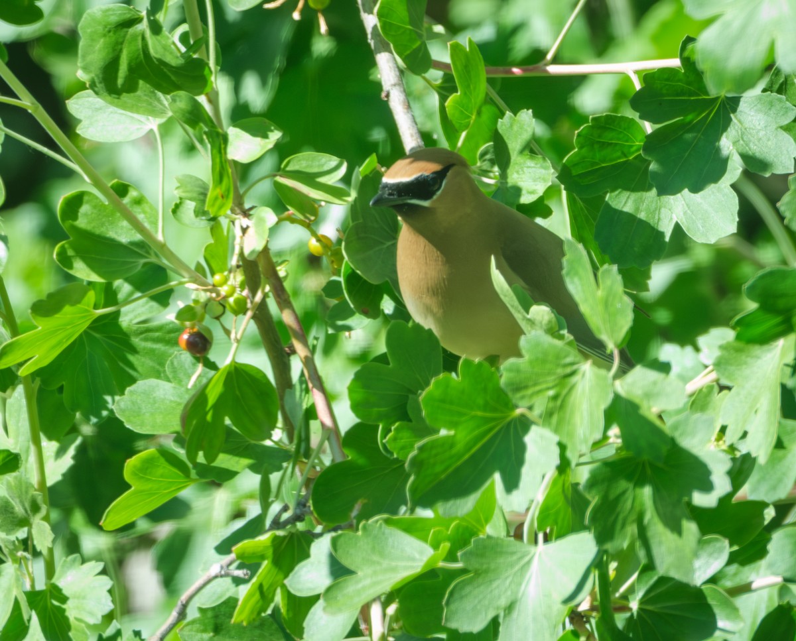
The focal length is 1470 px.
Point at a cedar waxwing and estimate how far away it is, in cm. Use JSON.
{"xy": [467, 254], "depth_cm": 66.0}
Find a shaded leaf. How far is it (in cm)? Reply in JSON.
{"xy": [148, 486], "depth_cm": 56.0}
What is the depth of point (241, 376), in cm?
55.2
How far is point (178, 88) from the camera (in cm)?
53.8
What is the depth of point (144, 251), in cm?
58.5
